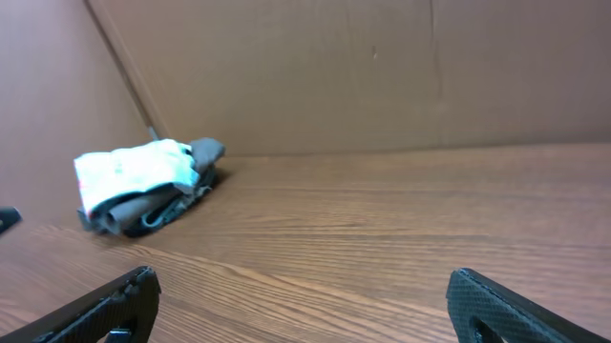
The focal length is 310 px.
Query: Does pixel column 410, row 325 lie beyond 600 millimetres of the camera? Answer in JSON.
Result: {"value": false}
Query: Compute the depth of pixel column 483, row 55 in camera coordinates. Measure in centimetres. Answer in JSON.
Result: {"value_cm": 48.6}
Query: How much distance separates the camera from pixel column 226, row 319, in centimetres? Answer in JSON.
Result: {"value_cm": 34.8}
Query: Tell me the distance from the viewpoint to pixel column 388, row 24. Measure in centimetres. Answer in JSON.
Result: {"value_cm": 52.0}
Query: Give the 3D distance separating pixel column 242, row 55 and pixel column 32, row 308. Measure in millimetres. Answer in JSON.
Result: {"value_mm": 587}
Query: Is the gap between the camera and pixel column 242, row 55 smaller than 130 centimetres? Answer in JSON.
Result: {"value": true}
